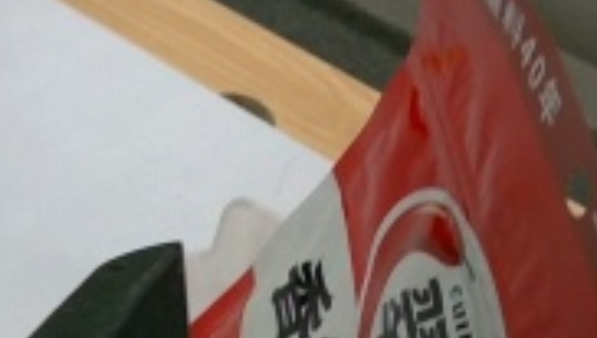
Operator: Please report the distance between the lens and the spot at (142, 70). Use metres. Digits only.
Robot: 0.421
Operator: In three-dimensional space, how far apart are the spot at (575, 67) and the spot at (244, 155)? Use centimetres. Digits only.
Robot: 130.3
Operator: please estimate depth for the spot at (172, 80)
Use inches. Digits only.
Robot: 16.5
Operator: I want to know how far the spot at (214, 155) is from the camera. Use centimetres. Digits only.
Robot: 38.7
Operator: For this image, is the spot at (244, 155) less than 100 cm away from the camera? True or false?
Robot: True.
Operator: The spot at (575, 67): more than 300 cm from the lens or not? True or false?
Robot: False.
